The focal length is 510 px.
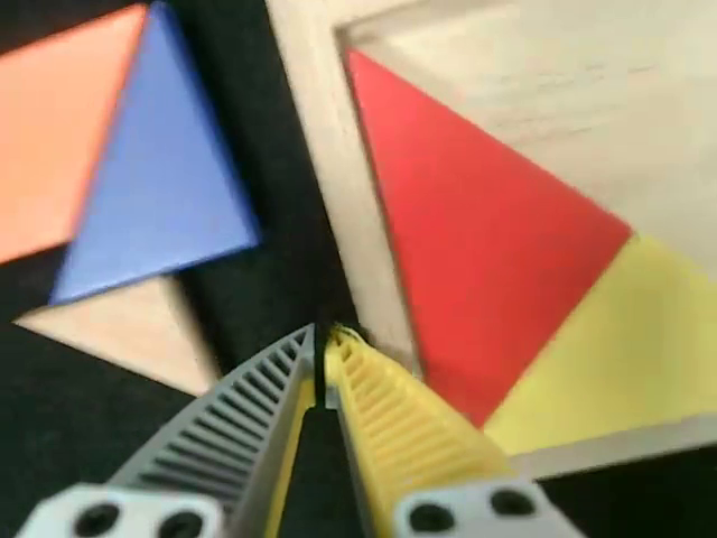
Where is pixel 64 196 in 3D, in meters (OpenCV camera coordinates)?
(-0.061, -0.014, 0.110)

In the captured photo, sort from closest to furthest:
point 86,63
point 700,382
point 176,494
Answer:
point 176,494, point 86,63, point 700,382

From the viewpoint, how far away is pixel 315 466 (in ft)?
0.437

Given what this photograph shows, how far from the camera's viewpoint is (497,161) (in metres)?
0.110

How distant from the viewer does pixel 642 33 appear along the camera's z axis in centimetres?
10.1

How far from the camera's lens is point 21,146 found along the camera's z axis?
0.107 meters

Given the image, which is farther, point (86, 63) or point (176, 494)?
point (86, 63)

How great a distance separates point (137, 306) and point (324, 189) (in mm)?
51

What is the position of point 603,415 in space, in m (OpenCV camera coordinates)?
(0.064, 0.038, 0.129)

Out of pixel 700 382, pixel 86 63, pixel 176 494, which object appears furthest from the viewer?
pixel 700 382

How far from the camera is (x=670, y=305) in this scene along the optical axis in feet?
0.391

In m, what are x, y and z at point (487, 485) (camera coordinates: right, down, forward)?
(0.020, 0.032, 0.074)

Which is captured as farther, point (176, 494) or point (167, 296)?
point (167, 296)

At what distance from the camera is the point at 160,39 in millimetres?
100

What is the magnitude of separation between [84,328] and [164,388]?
0.93 inches

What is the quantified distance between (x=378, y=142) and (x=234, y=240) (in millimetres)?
38

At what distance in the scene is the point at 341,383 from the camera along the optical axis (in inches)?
4.24

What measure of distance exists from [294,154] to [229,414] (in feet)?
0.179

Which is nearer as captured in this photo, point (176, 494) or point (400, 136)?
point (176, 494)

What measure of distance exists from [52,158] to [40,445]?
0.250ft

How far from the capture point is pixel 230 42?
0.336 ft

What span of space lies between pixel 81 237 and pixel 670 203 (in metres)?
0.130

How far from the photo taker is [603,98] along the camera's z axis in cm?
10.5
